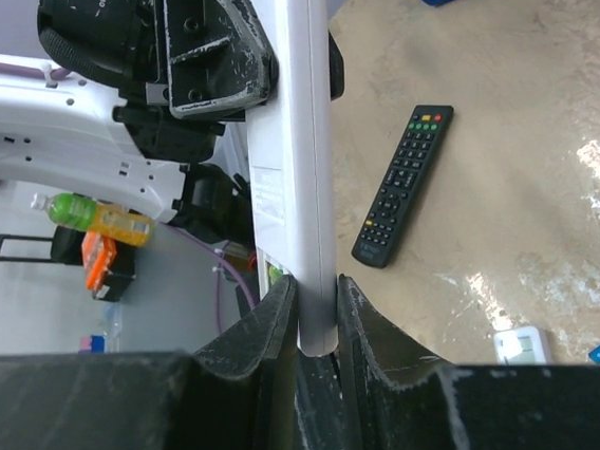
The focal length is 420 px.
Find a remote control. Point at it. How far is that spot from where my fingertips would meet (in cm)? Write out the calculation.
Where the fingertips would meet: at (319, 282), depth ≈ 14.9 cm
Remote control: at (424, 135), depth ≈ 43.2 cm
Forward = object depth − fingertip depth = 43.2 − 14.9 = 28.3 cm
Right of the fingertips ≈ 10.7 cm
Down from the fingertips ≈ -11.9 cm
Distance = √(forward² + right² + down²) = √(28.3² + 10.7² + (-11.9)²) = 32.5 cm
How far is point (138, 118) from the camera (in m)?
0.303
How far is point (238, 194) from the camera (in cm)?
57.3
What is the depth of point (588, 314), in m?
0.299
